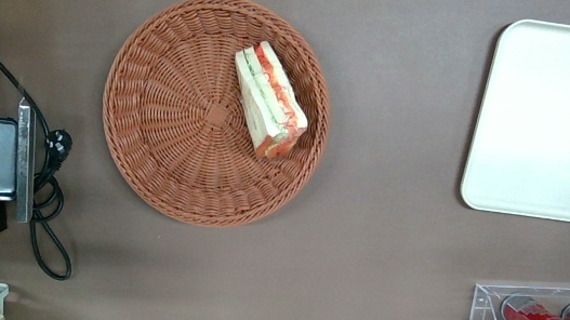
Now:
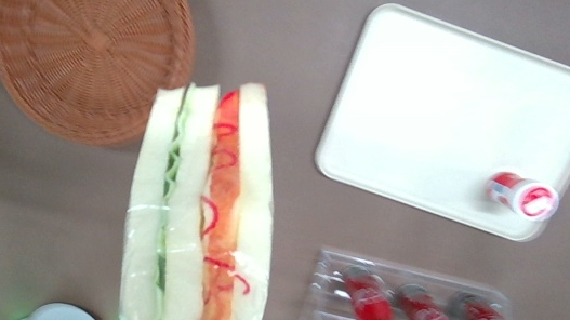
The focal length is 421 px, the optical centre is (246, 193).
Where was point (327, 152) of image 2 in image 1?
[471, 184]
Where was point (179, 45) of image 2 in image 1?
[310, 106]
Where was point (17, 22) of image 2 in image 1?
[129, 112]
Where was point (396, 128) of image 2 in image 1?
[540, 144]
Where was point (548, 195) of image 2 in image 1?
out of view
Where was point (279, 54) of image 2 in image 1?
[407, 93]
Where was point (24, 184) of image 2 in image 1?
[149, 278]
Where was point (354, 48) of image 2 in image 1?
[485, 71]
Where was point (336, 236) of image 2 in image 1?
[490, 267]
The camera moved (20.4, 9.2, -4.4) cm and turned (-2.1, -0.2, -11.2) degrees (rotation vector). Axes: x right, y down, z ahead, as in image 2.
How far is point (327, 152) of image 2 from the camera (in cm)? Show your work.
Match in image 1: (471, 184)
Lens distortion: small
Without the rotation = (471, 184) rotated by (2.1, 0.2, 11.2) degrees = (472, 213)
Disparity in x = 472 − 327 = 145 px
Pixels from centre = 472 − 246 = 226 px
Depth = (focal length × move right − pixels from centre × move ahead) ÷ disparity = (421 × 20.4 − 226 × (-4.4)) ÷ 145 = (8588.4 − (-994.4)) ÷ 145 = 9582.8 ÷ 145 = 66.1 cm
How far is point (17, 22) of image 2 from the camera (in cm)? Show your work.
Match in image 1: (129, 112)
Lens distortion: small
Without the rotation = (129, 112) rotated by (2.1, 0.2, 11.2) degrees = (149, 75)
Disparity in x = 149 − 17 = 132 px
Pixels from centre = 149 − 246 = -97 px
Depth = (focal length × move right − pixels from centre × move ahead) ÷ disparity = (421 × 20.4 − (-97) × (-4.4)) ÷ 132 = (8588.4 − 426.8) ÷ 132 = 8161.6 ÷ 132 = 61.8 cm
